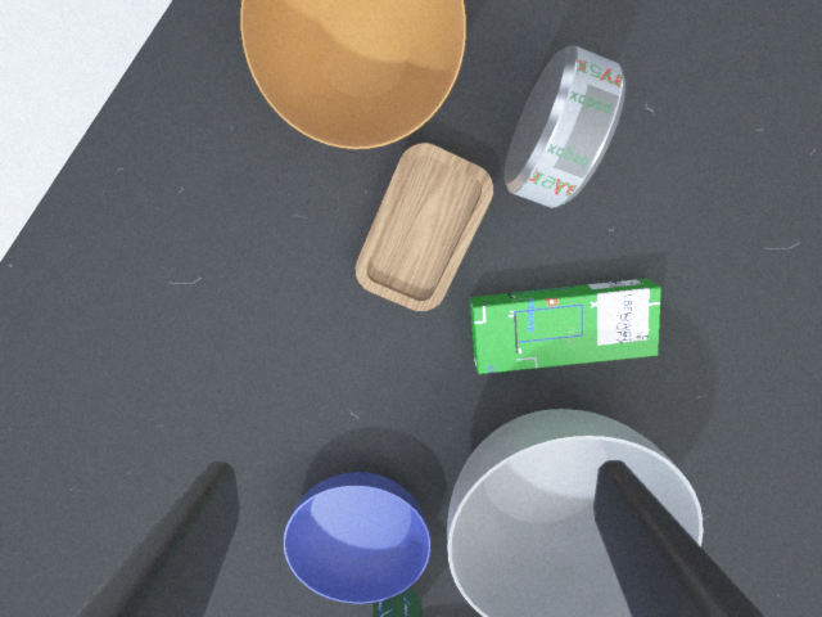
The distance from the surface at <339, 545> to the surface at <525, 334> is 25 cm.
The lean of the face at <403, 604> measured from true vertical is 0 degrees.
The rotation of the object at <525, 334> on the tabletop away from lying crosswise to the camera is 6 degrees.
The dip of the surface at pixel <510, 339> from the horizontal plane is 0 degrees.
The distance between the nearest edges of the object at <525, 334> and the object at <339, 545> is 11 cm.
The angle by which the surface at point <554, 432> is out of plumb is 2 degrees.
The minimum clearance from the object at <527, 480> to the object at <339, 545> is 2 cm.
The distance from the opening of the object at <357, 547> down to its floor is 3 cm.
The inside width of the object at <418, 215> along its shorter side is 5 cm.
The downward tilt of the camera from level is 71 degrees.
